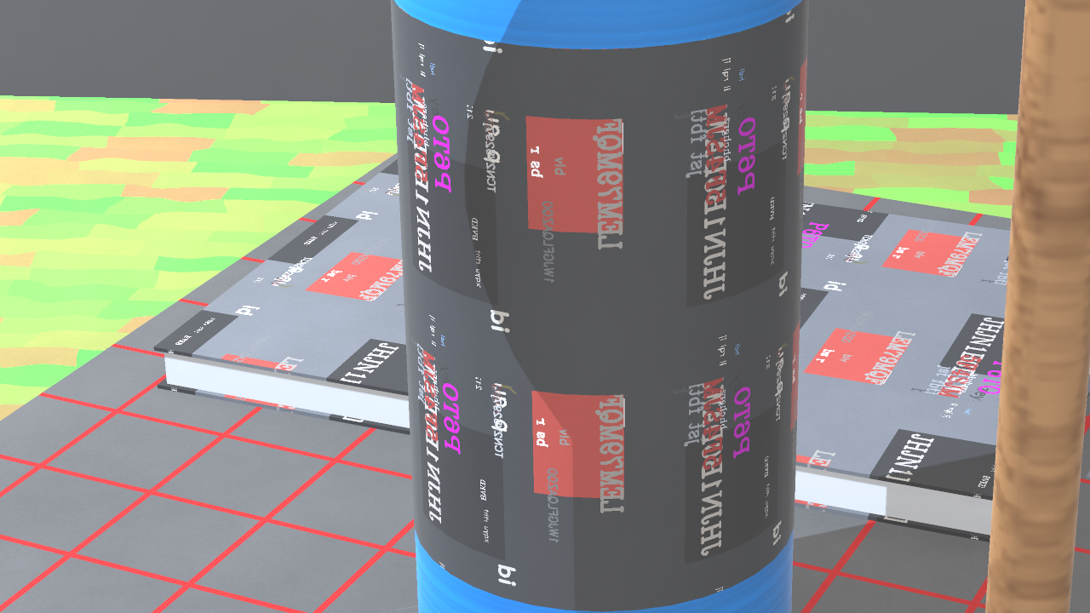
How much distance separates the camera from the surface at [115, 28] (cm)?

About 104.6 cm.

What's the distance to the surface at [736, 8] from the camera position (cm)?

About 42.3 cm.

What's the depth to the surface at [694, 553] (cm)?

About 46.3 cm.

What's the camera's distance to the surface at [223, 244] (cm)?

About 73.0 cm.

Would you say the surface at [721, 298] sits under 90 cm away from the camera? Return a boolean.

True

Is the surface at [532, 116] nearer than 60 cm to the camera or not? Return a boolean.

True

